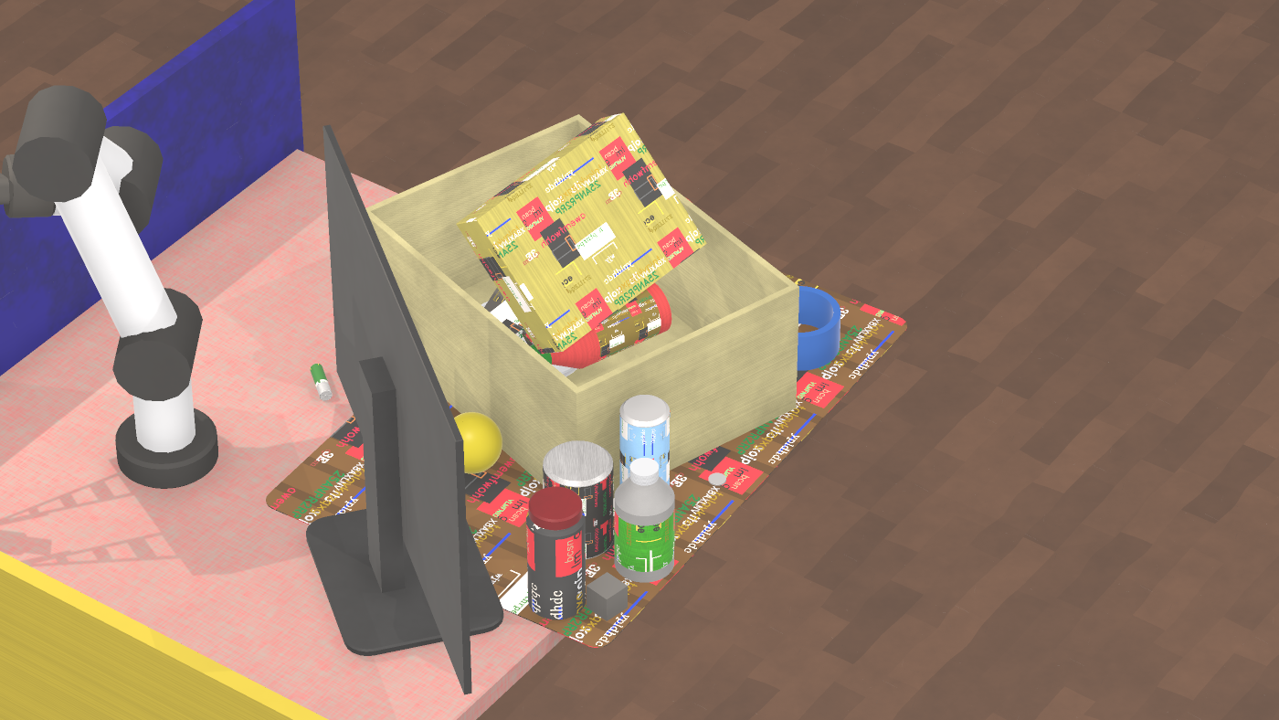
Query: What is the distance between the camera and the box at (581,234)? (Unit: meters) A rough figure will do.
Result: 4.7 metres.
Query: What depth does the camera see the jar at (555,553) at? (Unit: meters) A rough figure will do.
Result: 4.5 metres.
Query: Please tell me the depth of the ball at (479,441) as seen from the camera. (Unit: meters) A rough figure will do.
Result: 4.7 metres.
Query: Checking: how far is pixel (385,626) from my camera right now? (Unit: meters) A rough figure will do.
Result: 4.6 metres.
Query: Check: pixel (500,222) nearer than 1.9 metres to camera? Answer yes or no.
Result: No.
